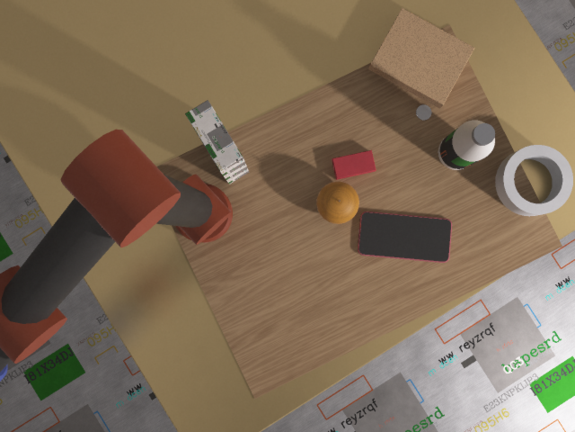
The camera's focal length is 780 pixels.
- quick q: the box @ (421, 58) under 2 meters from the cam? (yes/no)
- yes
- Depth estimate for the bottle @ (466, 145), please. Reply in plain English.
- Approximately 1.12 meters.
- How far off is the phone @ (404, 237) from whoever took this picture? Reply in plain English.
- It's 1.25 meters away.
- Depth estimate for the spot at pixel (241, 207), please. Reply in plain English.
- About 1.26 meters from the camera.
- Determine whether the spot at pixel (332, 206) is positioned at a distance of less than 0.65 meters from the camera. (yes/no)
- no
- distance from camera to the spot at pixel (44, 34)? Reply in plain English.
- 1.28 meters or so.
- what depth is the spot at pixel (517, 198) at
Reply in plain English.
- Estimated at 1.21 meters.
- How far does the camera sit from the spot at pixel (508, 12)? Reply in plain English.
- Around 1.28 meters.
